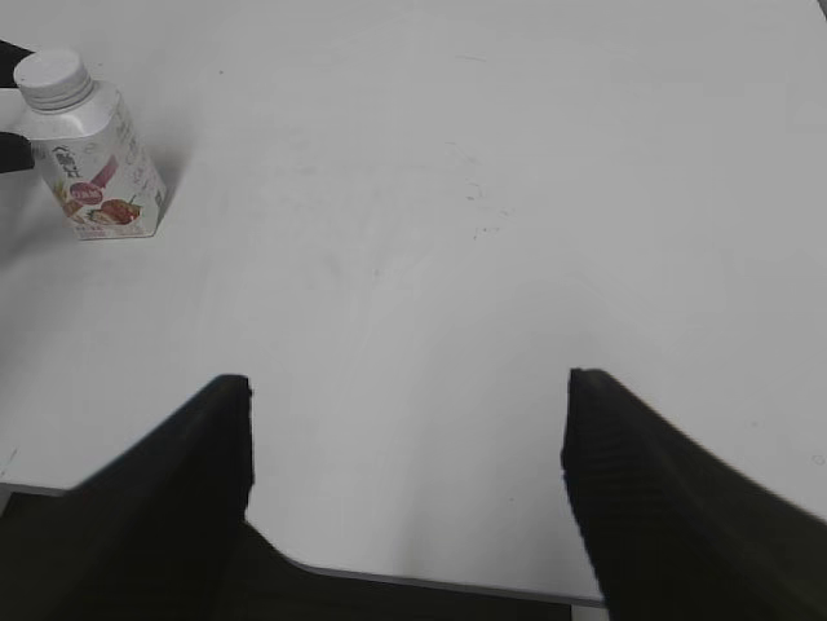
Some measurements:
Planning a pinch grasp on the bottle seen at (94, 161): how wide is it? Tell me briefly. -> The bottle seen at (94, 161) is approximately 0.061 metres in width.
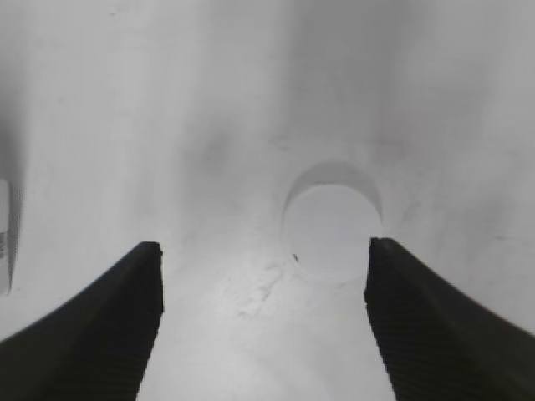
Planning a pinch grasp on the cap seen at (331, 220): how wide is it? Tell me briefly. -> The cap seen at (331, 220) is approximately 0.037 metres in width.
